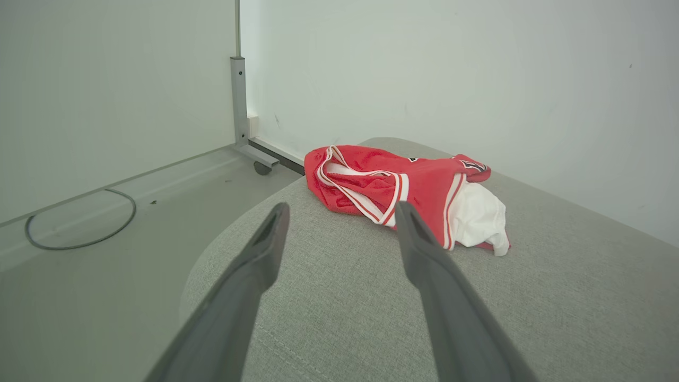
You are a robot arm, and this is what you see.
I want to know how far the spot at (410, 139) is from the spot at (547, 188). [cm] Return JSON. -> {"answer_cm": 35.6}
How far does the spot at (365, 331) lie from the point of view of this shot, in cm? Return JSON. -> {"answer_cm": 21.9}
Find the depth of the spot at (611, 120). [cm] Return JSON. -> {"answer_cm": 49.7}
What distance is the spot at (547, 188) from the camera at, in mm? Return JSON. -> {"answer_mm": 604}
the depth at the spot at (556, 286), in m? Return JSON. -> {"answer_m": 0.263}
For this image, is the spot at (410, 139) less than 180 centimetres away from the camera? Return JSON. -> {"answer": true}
